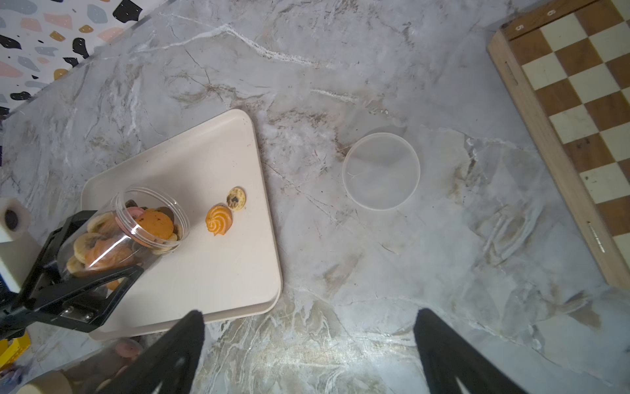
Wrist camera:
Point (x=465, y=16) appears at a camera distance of 0.251 metres.
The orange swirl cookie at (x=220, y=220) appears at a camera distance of 0.310 metres.
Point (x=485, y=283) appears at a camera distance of 0.218 metres.
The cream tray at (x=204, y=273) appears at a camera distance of 0.322 metres.
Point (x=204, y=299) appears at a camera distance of 0.318 metres.
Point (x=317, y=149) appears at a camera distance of 0.290 metres.
